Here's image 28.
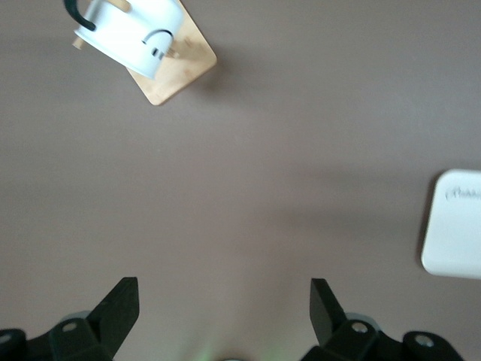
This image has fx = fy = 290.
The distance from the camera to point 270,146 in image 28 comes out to 23.6 inches.
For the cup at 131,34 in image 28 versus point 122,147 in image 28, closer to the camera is the cup at 131,34 in image 28.
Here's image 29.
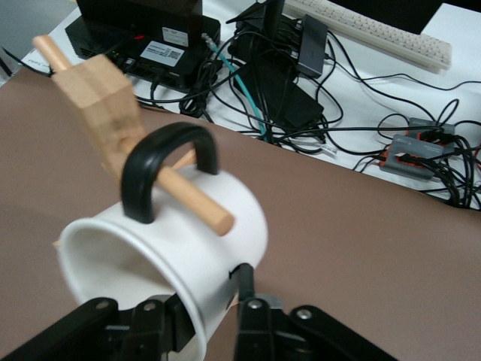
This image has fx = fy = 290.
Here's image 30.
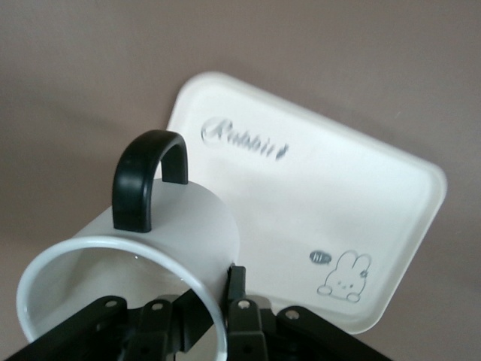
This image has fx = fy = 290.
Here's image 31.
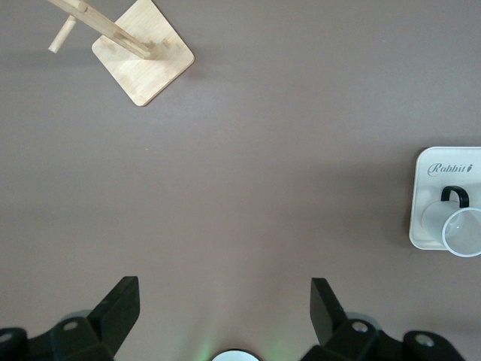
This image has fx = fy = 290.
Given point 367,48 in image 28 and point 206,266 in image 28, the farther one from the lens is point 206,266 in image 28.
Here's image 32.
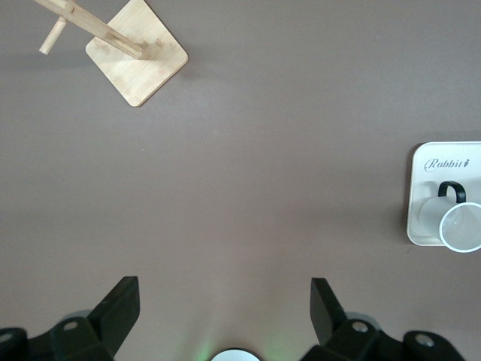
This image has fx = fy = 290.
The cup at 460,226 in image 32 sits 23.7 inches from the camera.
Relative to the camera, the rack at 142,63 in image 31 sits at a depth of 23.7 inches.
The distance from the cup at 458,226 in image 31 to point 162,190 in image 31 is 25.1 inches.
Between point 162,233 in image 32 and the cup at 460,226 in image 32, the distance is 25.3 inches.
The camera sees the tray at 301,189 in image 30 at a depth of 12.0 inches.
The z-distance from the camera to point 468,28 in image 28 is 21.2 inches.
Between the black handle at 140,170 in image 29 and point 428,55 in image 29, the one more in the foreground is the black handle at 140,170 in image 29.
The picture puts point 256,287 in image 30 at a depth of 12.8 inches.
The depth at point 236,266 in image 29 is 6.1 inches.
